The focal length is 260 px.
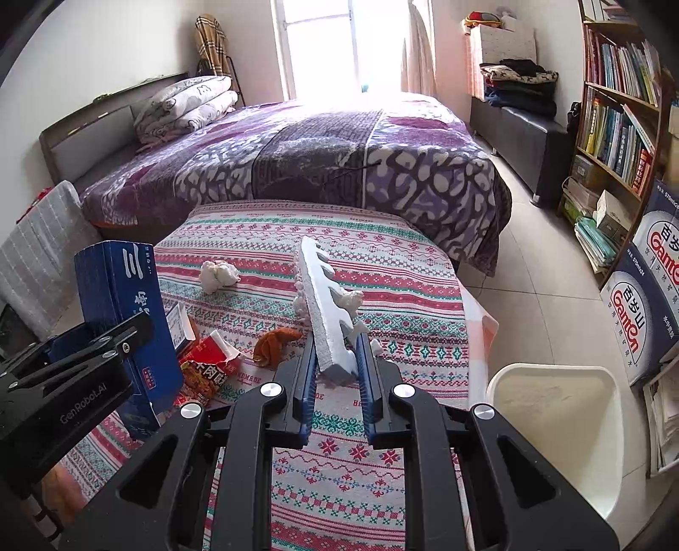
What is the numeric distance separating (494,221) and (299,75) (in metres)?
2.542

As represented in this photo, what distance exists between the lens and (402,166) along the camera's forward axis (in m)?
0.471

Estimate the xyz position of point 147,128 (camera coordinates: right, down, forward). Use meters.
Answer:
(-1.313, -1.019, 1.210)

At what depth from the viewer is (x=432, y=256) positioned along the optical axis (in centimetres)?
38.8

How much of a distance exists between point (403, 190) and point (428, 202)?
0.055 metres

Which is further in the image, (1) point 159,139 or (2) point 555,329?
(1) point 159,139

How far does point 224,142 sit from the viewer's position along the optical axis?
0.706 m

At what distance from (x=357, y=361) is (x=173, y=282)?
0.396 meters

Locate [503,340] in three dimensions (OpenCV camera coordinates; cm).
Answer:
(39.3, 15.2, 52.9)

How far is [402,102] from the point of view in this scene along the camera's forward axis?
3.241 feet

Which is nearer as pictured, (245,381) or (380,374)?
(380,374)

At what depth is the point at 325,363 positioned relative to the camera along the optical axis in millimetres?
97

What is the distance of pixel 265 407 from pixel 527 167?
1398 millimetres

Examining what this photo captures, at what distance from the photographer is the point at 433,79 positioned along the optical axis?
65.49 inches

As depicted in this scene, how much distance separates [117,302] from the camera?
114mm

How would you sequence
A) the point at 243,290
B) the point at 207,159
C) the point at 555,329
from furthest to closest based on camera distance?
the point at 207,159 > the point at 555,329 > the point at 243,290

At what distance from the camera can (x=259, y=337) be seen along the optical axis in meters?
0.295

